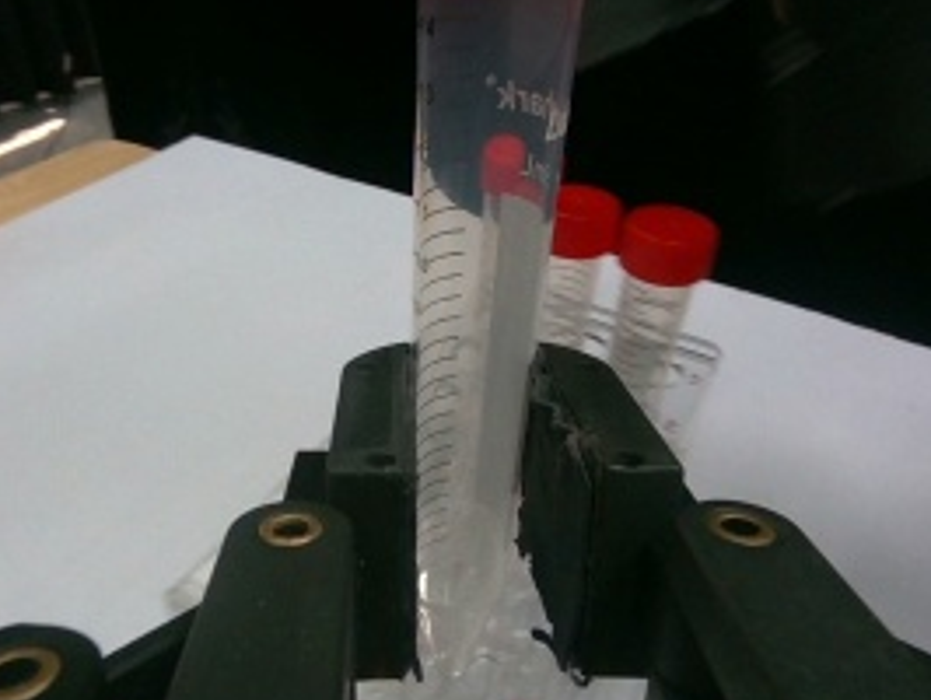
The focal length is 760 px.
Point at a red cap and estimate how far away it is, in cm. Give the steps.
Position in the image: (670, 236)
Edges: (621, 235), (717, 255)
Apparent size = √((717 - 621)² + (255 - 235)²) = 98 px
Real size ≈ 2.3 cm
Depth = focal length × real size / apparent size = 760 × 2.3 / 98 = 17.8 cm
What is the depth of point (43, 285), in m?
0.386
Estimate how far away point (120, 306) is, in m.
0.373
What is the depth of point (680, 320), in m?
0.188
